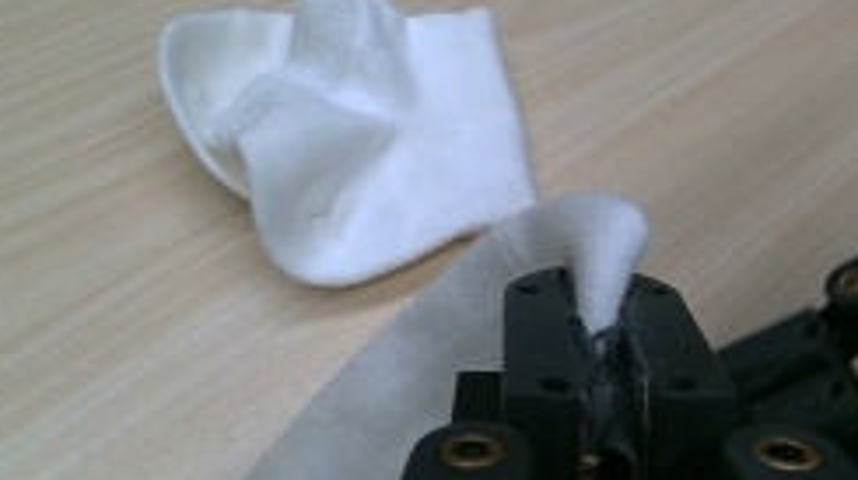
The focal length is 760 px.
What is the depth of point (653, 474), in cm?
7.7
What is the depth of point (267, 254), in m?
0.190
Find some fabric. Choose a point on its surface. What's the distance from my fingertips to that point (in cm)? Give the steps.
Where the fingertips would meet: pixel (586, 348), depth ≈ 11.4 cm
Fabric: pixel (369, 131), depth ≈ 19.7 cm
Ahead = object depth − fingertip depth = 19.7 − 11.4 = 8.3 cm
Right of the fingertips ≈ -4.9 cm
Down from the fingertips ≈ -5.1 cm
Total distance = √(ahead² + right² + down²) = √(8.3² + (-4.9)² + (-5.1)²) = 10.9 cm
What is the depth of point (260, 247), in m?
0.191
